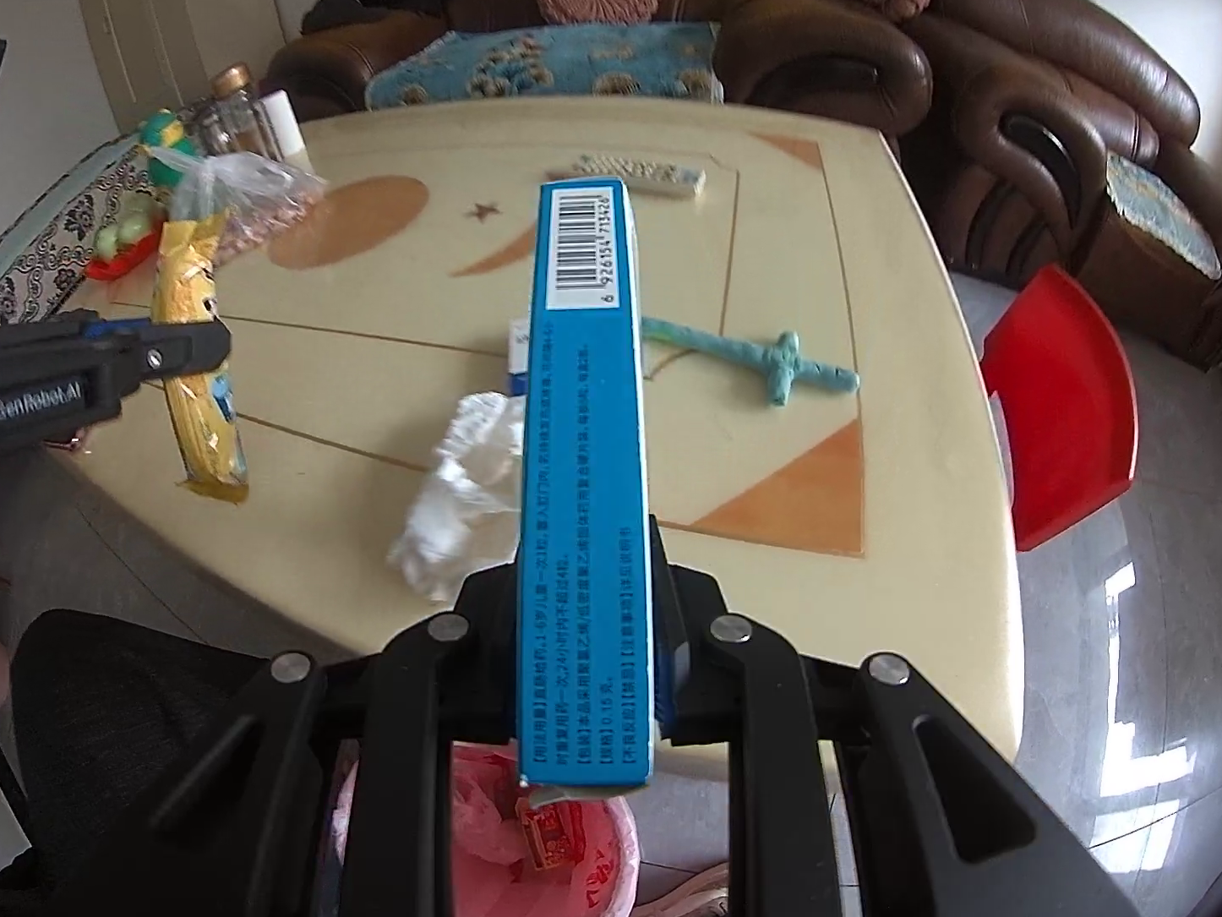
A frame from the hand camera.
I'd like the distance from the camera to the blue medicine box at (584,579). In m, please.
0.067 meters
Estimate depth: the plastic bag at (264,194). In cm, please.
48.1 centimeters
